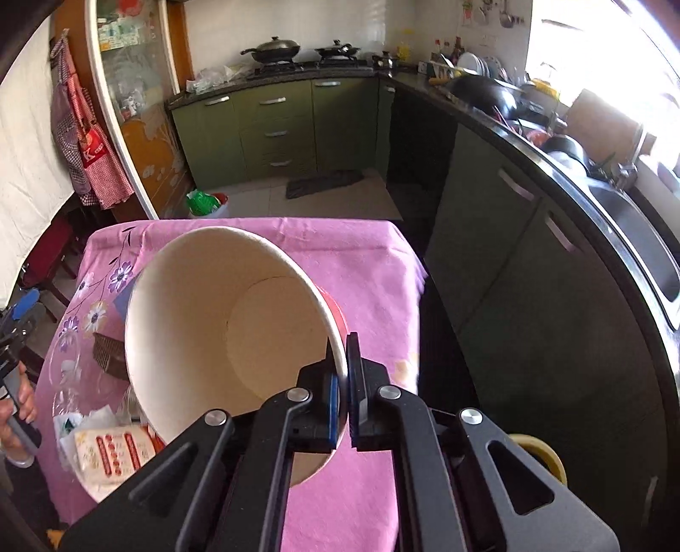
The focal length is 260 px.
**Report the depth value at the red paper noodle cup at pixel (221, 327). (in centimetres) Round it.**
15 centimetres.

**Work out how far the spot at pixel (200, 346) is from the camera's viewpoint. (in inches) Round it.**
6 inches.

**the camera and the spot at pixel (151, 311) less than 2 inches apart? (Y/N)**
N.

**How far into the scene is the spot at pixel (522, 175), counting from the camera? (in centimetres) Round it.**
44 centimetres.

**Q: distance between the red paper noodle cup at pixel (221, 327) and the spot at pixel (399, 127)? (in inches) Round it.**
48 inches.

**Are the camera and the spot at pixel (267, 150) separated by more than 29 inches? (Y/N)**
Y.

